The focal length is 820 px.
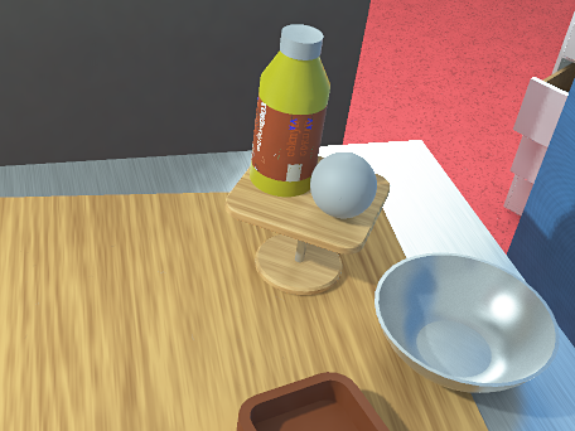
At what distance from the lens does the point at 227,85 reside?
3.395ft

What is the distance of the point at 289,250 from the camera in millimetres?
706

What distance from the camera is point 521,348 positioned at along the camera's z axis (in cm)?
63.5

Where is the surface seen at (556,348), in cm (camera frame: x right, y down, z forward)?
(20.1, 9.9, 60.1)

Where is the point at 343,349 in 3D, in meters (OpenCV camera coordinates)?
(0.044, 0.105, 0.632)

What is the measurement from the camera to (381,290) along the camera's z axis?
2.072ft

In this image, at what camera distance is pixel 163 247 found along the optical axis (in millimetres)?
701

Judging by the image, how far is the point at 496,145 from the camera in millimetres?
2150

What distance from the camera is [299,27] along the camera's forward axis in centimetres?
59.5

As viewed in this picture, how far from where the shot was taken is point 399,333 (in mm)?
639

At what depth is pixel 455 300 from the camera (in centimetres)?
67.5
